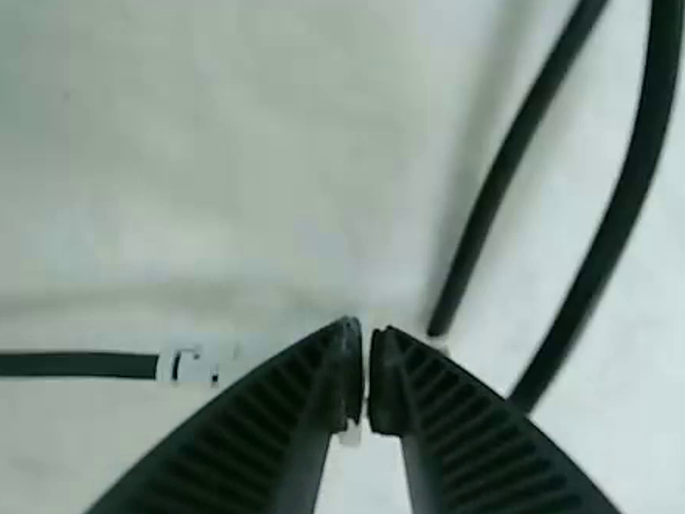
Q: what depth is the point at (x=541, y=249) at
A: Roughly 12.7 cm
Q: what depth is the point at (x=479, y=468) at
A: Roughly 9.4 cm
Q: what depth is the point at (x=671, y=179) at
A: Roughly 11.7 cm
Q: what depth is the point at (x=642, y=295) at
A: Roughly 12.9 cm
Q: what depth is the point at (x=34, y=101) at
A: Roughly 12.6 cm
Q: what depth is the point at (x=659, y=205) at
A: Roughly 12.0 cm
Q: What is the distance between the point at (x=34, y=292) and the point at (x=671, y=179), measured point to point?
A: Roughly 12.3 cm
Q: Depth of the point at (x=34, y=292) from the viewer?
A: Roughly 14.6 cm
